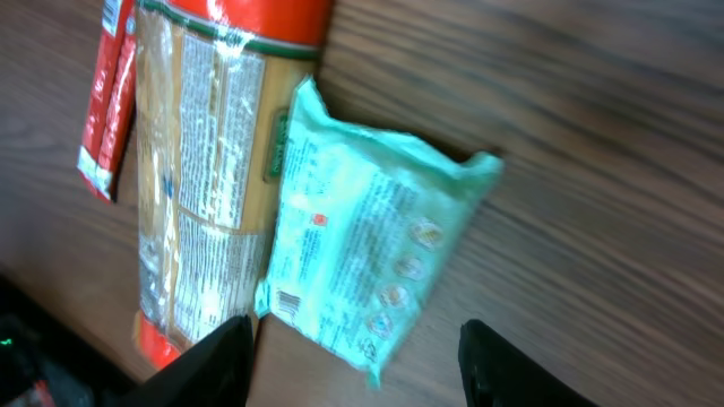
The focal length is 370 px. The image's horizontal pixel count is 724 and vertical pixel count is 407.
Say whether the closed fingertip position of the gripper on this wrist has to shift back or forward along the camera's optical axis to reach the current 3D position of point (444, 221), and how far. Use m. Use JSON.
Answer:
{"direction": "forward", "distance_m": 0.033}

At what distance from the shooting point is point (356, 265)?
5.93 inches

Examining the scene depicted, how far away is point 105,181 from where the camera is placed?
0.231 m

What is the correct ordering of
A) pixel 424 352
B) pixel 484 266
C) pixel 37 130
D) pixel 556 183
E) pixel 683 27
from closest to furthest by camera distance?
pixel 683 27 < pixel 556 183 < pixel 484 266 < pixel 424 352 < pixel 37 130

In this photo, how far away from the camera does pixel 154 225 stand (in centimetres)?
18.5

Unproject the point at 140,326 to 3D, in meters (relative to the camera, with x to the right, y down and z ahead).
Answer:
(-0.143, 0.082, 0.239)

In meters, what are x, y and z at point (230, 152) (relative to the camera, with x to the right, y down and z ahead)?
(-0.051, -0.020, 0.146)

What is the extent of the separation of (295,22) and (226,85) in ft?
0.110

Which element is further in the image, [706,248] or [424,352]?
[424,352]

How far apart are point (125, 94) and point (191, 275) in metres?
0.104

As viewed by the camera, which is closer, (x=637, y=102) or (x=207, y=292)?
(x=637, y=102)

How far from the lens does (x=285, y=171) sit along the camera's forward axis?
14.8cm

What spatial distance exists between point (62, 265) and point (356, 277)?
301 mm

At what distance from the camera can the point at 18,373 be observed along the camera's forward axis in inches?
12.97

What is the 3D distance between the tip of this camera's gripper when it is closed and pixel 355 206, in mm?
55

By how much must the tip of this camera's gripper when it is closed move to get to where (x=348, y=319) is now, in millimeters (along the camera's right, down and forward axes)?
(-4, 18, 70)

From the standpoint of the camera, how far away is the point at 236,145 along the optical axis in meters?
0.144

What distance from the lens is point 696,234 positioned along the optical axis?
0.117 meters

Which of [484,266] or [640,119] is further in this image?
[484,266]

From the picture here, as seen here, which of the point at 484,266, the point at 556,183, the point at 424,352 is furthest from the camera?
the point at 424,352

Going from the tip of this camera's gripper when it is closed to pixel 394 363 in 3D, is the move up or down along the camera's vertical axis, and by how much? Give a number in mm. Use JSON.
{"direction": "down", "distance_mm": 49}

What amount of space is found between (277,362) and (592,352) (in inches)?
6.78

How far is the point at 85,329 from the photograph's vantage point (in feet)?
1.109

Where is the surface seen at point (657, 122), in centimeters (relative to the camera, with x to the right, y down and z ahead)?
(9.2, -2.4, 11.2)

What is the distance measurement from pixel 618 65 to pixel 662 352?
104 mm

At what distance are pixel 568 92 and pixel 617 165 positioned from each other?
0.029 m

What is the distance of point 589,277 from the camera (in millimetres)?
135
